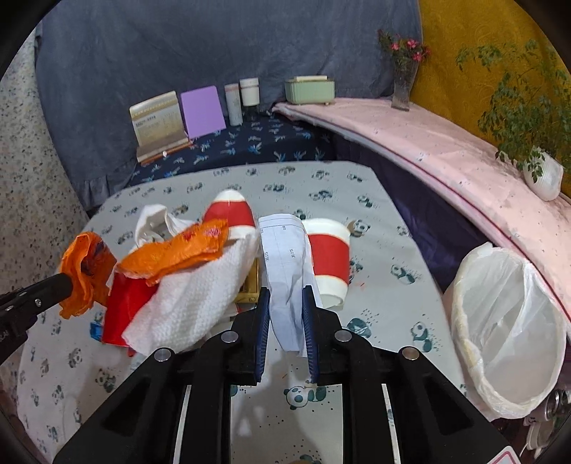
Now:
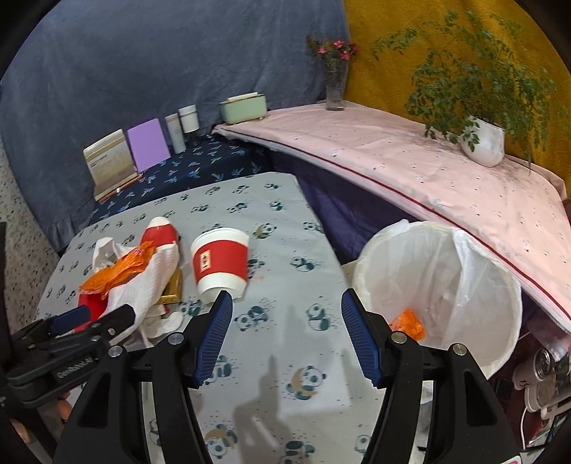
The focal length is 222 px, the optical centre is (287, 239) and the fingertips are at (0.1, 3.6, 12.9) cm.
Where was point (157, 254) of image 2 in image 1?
[242, 240]
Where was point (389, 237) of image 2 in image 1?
[476, 259]
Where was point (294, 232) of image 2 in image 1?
[389, 236]
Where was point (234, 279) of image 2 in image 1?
[339, 284]
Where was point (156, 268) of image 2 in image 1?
[240, 260]
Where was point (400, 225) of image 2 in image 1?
[486, 248]
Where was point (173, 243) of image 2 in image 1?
[253, 226]
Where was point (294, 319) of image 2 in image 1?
[399, 338]
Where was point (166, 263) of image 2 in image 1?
[249, 252]
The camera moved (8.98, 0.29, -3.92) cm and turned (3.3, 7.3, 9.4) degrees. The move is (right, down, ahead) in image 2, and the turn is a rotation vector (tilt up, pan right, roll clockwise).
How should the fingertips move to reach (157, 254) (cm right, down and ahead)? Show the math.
In image 1: (242, 240)
Lens distortion: too large to triangulate
Depth by eye ≈ 22.6 cm
Right of the camera ≈ -15.1 cm
Down from the camera ≈ 1.7 cm
Offset = (right, down, depth) − fingertips = (-15.1, 1.7, 22.6) − (0.1, 3.6, 12.9) = (-15.2, -1.9, 9.7) cm
Would closing now pinch that exact spot? no
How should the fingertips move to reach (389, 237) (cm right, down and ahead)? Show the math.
In image 1: (476, 259)
Lens distortion: too large to triangulate
Depth by eye ≈ 29.1 cm
Right of the camera ≈ 14.6 cm
Down from the camera ≈ -0.4 cm
Offset = (right, down, depth) − fingertips = (14.6, -0.4, 29.1) − (0.1, 3.6, 12.9) = (14.5, -4.0, 16.2) cm
Would closing now pinch that exact spot? no
